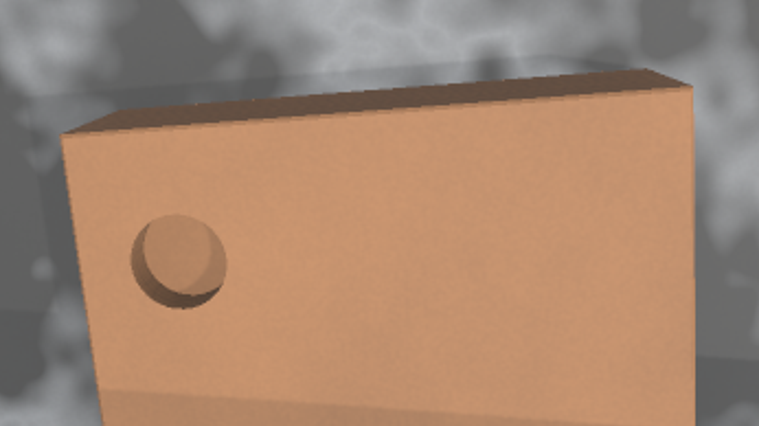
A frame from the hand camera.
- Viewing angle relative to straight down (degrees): 13
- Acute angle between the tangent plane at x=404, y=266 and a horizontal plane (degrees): 0
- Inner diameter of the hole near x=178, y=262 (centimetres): 1.4
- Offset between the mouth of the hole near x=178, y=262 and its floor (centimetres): 0.7
